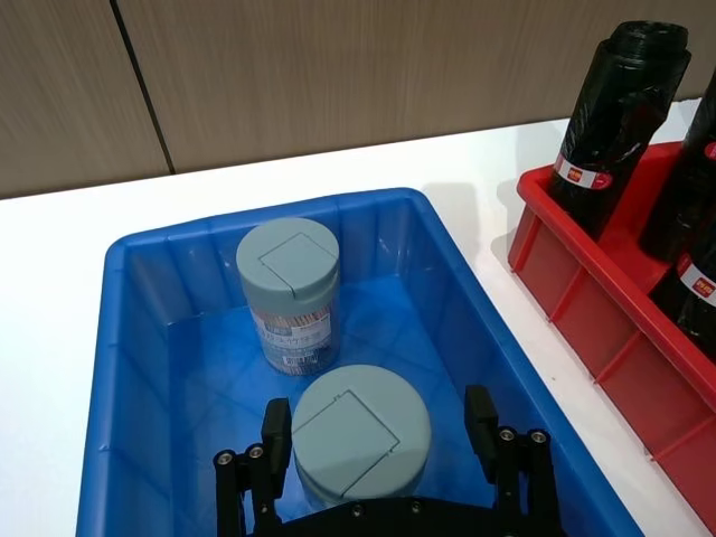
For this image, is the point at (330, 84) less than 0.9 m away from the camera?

Yes.

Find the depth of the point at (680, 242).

0.303 m.

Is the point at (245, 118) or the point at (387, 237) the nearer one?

The point at (387, 237).

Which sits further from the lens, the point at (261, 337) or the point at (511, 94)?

The point at (511, 94).

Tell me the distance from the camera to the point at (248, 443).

0.224 m.

